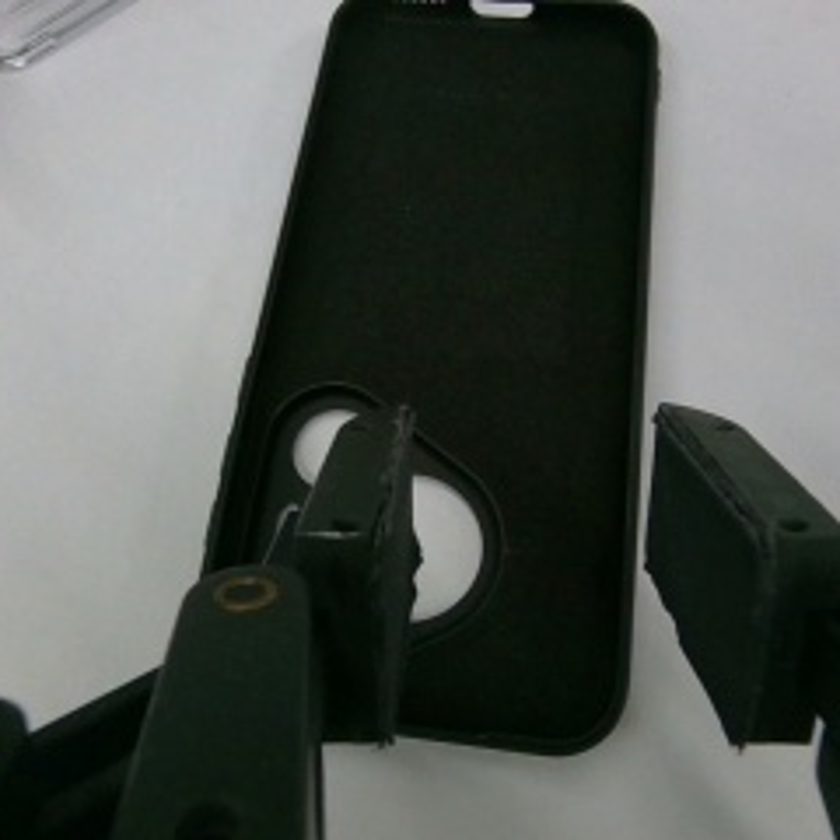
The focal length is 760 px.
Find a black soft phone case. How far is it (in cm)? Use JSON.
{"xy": [456, 306], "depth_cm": 16.7}
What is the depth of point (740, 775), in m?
0.137
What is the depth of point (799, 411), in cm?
15.9
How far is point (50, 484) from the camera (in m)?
0.159
